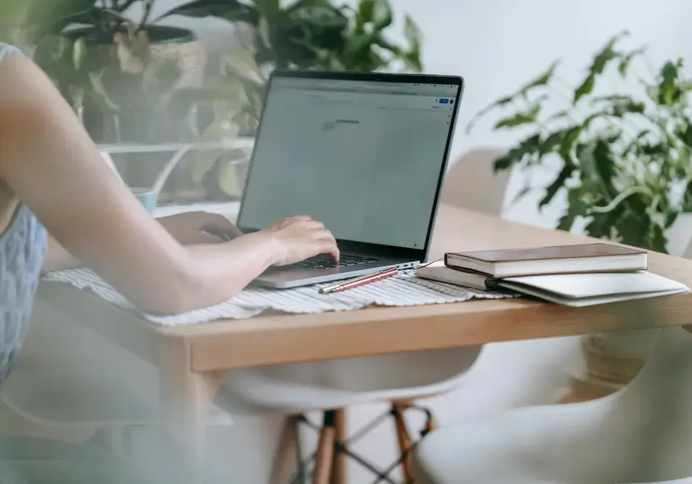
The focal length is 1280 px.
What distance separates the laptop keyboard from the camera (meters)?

1.61 m

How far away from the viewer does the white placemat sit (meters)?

1.44 m

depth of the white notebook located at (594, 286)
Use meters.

1.46 m

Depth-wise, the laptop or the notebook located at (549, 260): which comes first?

the notebook

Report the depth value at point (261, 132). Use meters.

1.90 m

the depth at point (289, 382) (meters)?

1.95 m

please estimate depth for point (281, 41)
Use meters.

2.34 m

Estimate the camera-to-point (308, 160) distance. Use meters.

1.85 m

